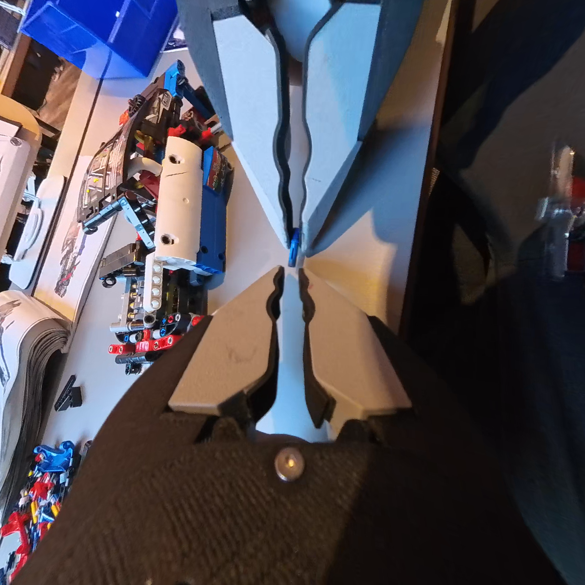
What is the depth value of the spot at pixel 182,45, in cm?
It's about 31.1 cm away.
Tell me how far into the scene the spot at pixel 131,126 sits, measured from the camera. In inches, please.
That's 6.4 in.
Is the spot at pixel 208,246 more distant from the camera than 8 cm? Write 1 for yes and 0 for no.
1
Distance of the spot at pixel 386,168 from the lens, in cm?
About 14.0 cm.
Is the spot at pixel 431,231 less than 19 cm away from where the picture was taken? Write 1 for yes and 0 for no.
0
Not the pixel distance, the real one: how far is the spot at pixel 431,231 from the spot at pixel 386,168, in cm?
23.2 cm or so.
